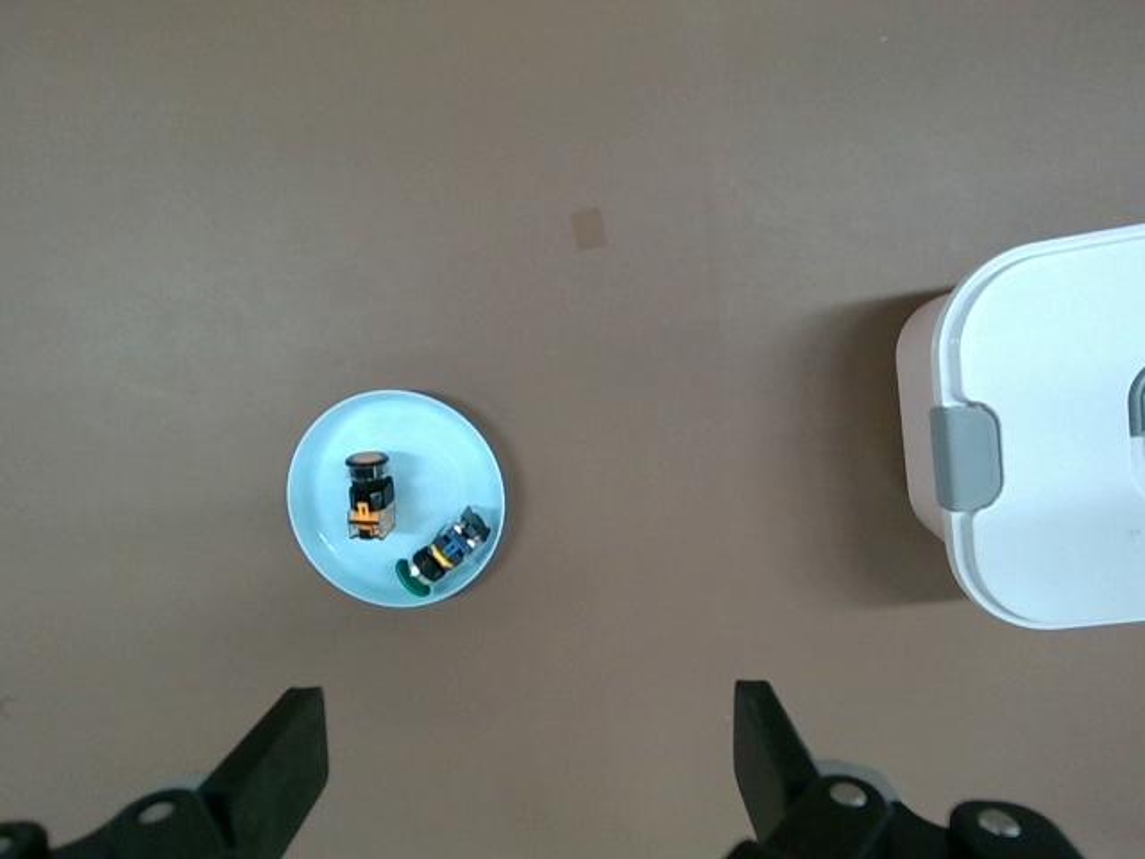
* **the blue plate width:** 7.4 inches
